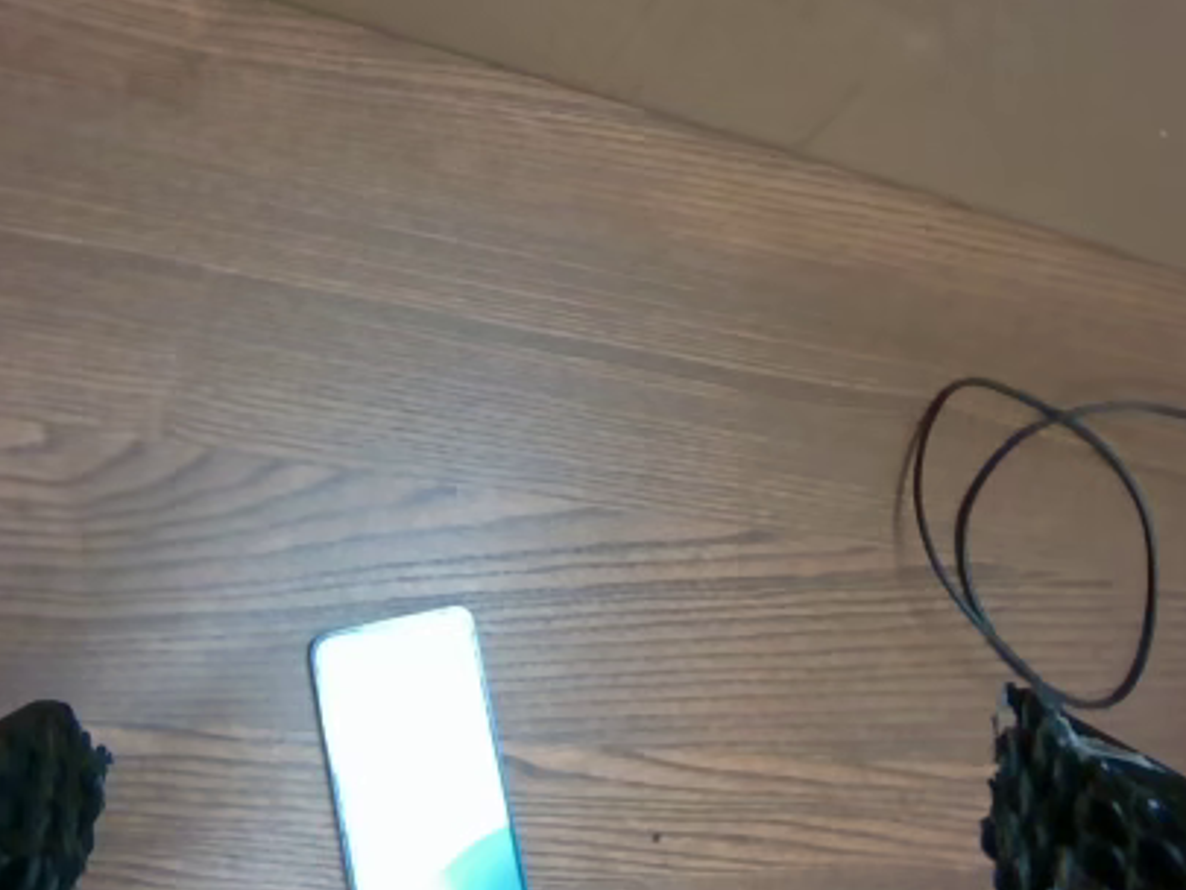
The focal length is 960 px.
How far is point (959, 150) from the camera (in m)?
0.619
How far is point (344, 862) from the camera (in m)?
0.408
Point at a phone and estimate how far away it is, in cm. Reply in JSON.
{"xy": [405, 704], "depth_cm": 42.9}
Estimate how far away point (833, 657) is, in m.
0.529
